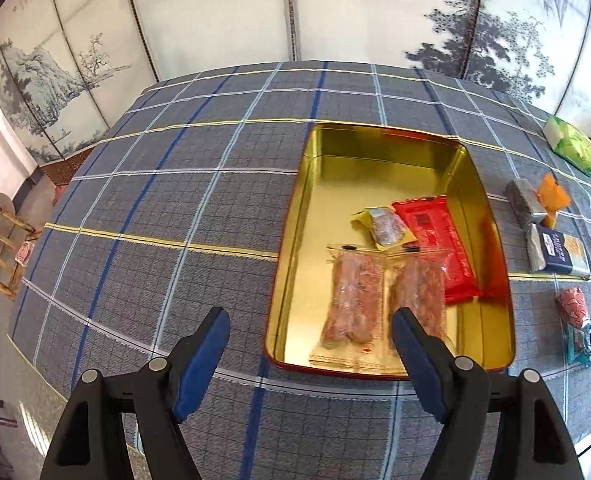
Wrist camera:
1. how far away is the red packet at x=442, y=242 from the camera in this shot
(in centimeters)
20.7 centimeters
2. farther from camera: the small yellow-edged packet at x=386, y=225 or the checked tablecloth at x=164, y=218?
the checked tablecloth
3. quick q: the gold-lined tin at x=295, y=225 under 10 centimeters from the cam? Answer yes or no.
no
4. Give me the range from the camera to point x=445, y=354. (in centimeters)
7.1 centimeters
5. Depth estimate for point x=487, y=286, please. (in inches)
7.0 inches
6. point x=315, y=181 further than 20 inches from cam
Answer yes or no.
no
